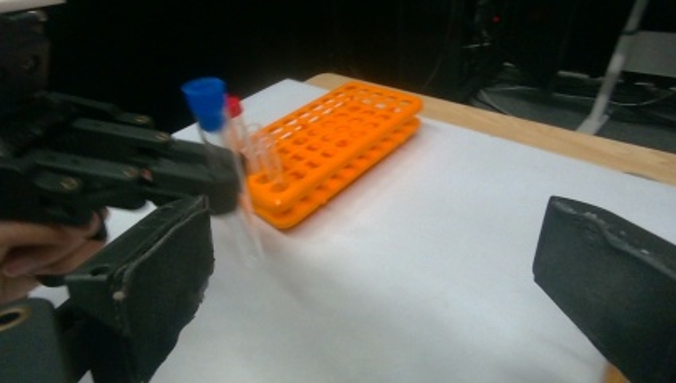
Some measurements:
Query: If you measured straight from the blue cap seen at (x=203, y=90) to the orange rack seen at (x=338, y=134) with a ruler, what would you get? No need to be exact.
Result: 24 centimeters
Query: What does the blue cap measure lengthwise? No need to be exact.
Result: 2 centimeters
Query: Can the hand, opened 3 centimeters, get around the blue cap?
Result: yes
